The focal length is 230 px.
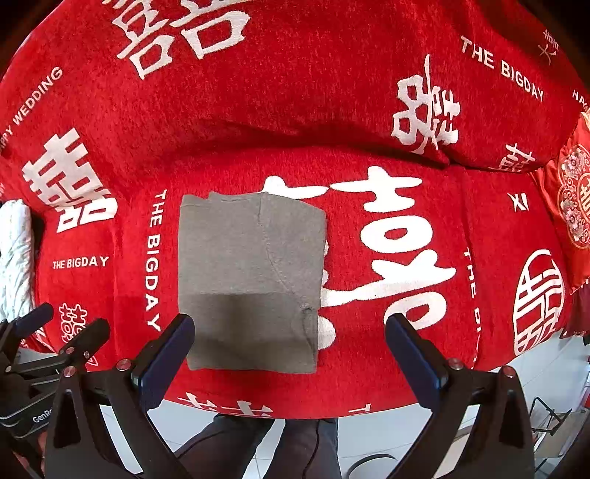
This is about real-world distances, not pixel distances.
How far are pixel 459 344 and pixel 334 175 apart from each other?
42.1 centimetres

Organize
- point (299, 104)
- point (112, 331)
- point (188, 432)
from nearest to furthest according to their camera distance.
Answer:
point (299, 104)
point (112, 331)
point (188, 432)

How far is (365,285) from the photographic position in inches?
14.21

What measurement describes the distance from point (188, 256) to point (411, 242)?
39.1cm

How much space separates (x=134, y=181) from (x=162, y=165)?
11.4cm

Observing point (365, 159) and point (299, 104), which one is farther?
point (365, 159)

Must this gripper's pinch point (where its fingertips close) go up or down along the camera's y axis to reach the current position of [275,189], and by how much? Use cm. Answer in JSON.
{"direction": "up", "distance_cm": 15.5}

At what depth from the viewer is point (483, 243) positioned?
0.376 m

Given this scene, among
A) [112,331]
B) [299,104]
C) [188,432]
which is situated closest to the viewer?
[299,104]

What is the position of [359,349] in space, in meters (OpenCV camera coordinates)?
(0.114, 0.162, 0.338)

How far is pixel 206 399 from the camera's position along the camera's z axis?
36.1cm

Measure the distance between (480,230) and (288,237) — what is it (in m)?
0.439

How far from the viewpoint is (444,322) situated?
334 mm

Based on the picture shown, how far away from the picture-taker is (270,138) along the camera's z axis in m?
0.398

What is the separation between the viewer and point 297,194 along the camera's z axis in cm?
41.8

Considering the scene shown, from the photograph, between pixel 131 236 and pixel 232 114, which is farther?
pixel 131 236

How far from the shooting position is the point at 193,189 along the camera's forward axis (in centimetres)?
45.8

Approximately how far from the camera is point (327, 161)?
442mm

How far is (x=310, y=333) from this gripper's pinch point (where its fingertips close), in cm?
20.7

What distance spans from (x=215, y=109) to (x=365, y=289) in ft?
1.307

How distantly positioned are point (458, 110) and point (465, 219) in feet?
0.791

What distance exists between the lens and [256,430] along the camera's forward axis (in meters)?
0.432

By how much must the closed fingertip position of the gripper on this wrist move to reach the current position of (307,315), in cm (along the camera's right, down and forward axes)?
(2.4, 5.6, 18.7)

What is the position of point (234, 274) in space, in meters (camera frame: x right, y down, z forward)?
(-0.084, 0.035, 0.336)

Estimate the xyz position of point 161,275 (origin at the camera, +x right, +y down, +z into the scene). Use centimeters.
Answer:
(-25.8, 4.9, 40.4)

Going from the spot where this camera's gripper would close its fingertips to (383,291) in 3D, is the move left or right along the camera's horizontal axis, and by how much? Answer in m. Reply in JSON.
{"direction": "right", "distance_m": 0.155}

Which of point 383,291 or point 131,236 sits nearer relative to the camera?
point 383,291
